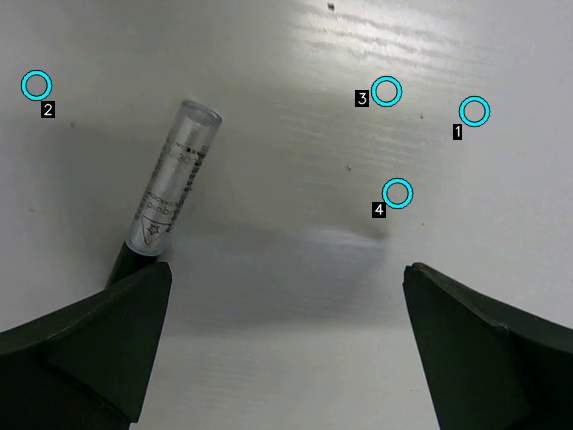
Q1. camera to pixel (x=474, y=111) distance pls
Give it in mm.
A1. 141 mm

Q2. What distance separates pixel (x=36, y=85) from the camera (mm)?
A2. 126 mm

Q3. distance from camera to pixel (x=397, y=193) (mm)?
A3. 153 mm

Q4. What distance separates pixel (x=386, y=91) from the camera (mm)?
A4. 135 mm

